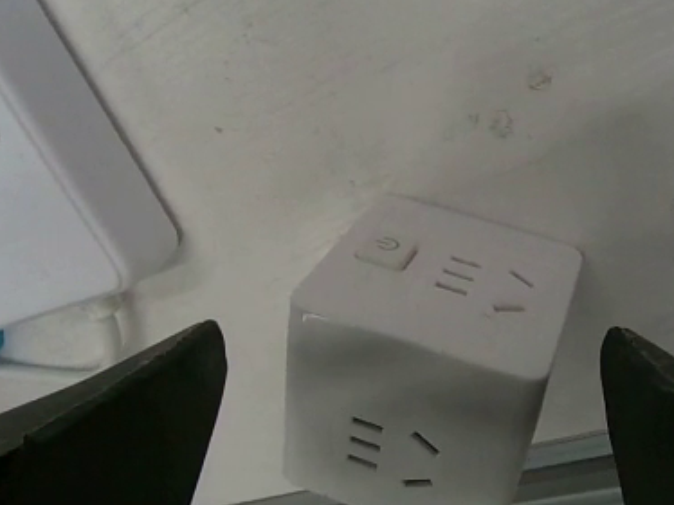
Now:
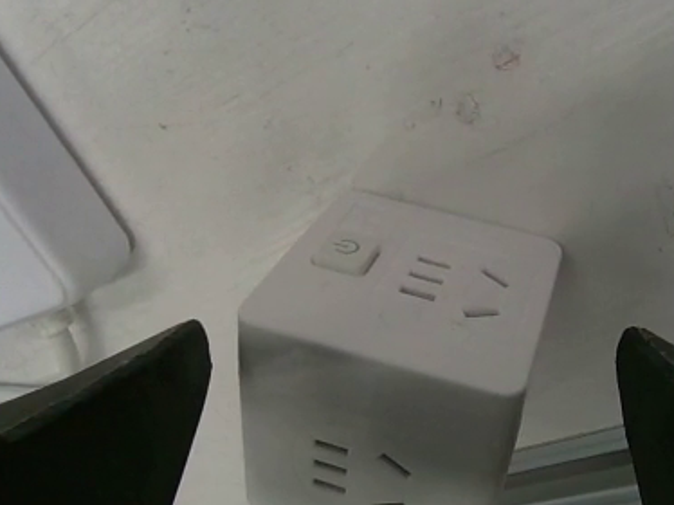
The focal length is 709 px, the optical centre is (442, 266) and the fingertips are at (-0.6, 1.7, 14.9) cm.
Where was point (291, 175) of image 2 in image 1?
[334, 179]
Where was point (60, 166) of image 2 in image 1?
[120, 162]
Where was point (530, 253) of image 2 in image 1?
[553, 257]
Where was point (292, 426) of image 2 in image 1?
[333, 404]
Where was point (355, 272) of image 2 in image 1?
[395, 267]
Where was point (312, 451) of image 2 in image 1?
[349, 428]
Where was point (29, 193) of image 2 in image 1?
[93, 186]
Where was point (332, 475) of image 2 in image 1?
[366, 451]
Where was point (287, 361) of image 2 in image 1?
[331, 345]
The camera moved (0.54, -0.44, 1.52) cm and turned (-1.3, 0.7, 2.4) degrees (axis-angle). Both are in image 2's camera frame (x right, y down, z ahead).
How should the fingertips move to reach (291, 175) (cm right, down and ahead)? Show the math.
In image 1: (334, 179)
Lens distortion: small
With the camera's turn undone = (334, 179) rotated by (1.3, -0.7, -2.4) degrees = (321, 167)
Disparity in x = 321 - 291 = 30 px
Pixels from centre = 321 - 442 = -121 px
Depth = (focal length * move right - pixels from centre * move ahead) / disparity = (709 * 0.54 - (-121) * 1.52) / 30 = (382.86 - (-183.92)) / 30 = 566.78 / 30 = 18.9 cm
Right of the camera = (x - centre x) * depth / focal length = (291 - 442) * 18.9 / 709 = -4.0 cm
Down from the camera = (y - centre y) * depth / focal length = (175 - 266) * 18.9 / 709 = -2.4 cm
Offset = (right, down, depth) - fingertips = (-4.0, -2.4, 18.9) - (-0.6, 1.7, 14.9) = (-3.4, -4.1, 4.0) cm
Between the fingers? no
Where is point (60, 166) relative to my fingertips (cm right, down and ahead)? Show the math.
In image 1: (120, 162)
Lens distortion: small
With the camera's turn undone = (120, 162) rotated by (1.3, -0.7, -2.4) degrees = (104, 159)
Disparity in x = 104 - 60 = 44 px
Pixels from centre = 104 - 442 = -338 px
Depth = (focal length * move right - pixels from centre * move ahead) / disparity = (709 * 0.54 - (-338) * 1.52) / 44 = (382.86 - (-513.76)) / 44 = 896.62 / 44 = 20.4 cm
Right of the camera = (x - centre x) * depth / focal length = (60 - 442) * 20.4 / 709 = -11.0 cm
Down from the camera = (y - centre y) * depth / focal length = (166 - 266) * 20.4 / 709 = -2.9 cm
Offset = (right, down, depth) - fingertips = (-11.0, -2.9, 20.4) - (-0.6, 1.7, 14.9) = (-10.4, -4.6, 5.5) cm
Between the fingers? no
